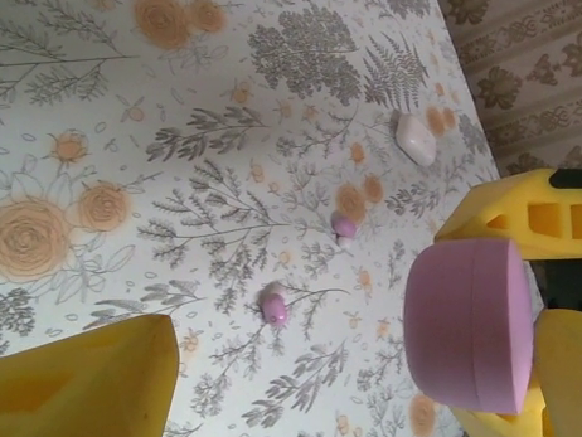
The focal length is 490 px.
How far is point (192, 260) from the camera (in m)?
0.315
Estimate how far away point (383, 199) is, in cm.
49.0
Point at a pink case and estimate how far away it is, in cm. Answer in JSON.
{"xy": [466, 299], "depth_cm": 11.6}
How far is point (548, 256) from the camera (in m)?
0.148
